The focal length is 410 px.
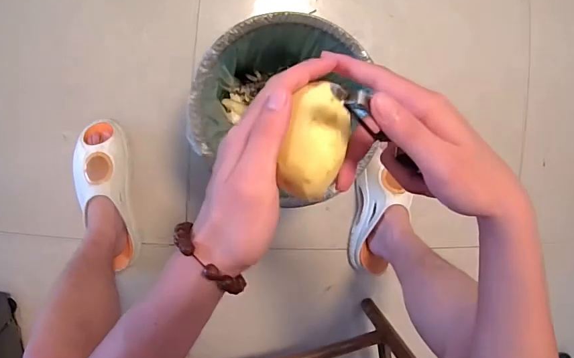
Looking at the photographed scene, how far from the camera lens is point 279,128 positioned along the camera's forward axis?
9.47 inches

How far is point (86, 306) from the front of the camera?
43.9cm

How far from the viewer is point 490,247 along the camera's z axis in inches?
11.07

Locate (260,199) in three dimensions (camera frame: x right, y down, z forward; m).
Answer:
(-0.015, 0.012, 0.237)

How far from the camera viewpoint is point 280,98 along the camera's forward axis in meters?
0.244

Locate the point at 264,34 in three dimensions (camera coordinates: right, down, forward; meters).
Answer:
(-0.031, -0.202, 0.552)

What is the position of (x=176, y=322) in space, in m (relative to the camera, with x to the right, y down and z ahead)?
(-0.070, 0.092, 0.246)

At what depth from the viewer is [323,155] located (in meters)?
0.270

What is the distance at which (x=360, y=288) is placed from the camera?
0.919m

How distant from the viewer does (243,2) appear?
2.493 ft

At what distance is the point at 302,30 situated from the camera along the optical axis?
0.551 m

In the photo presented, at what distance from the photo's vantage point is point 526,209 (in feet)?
0.860
